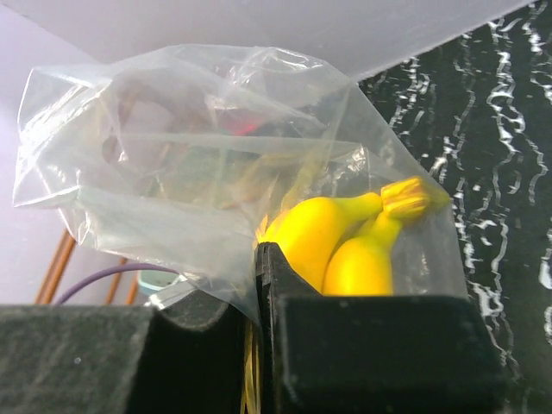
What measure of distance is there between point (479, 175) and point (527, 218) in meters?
0.077

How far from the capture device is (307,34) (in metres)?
0.586

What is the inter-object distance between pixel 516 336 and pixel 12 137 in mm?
887

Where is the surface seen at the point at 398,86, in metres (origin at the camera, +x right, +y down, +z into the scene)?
(0.201, -0.204, 0.558)

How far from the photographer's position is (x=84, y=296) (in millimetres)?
747

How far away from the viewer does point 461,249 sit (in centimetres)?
39.0

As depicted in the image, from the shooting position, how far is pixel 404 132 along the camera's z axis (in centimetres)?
51.2

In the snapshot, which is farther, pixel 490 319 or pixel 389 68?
pixel 389 68

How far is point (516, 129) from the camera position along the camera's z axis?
1.293ft

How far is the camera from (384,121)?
54.4 centimetres

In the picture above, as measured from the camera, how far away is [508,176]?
382 millimetres

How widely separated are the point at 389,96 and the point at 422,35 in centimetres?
9.9

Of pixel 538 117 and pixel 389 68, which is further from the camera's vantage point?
pixel 389 68

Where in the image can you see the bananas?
(345,246)

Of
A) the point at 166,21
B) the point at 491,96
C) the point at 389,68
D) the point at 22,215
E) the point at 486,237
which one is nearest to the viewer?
the point at 486,237

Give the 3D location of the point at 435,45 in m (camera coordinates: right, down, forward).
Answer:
(0.251, -0.260, 0.529)

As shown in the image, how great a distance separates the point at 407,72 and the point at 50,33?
74.6cm

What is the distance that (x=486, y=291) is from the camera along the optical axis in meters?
0.356
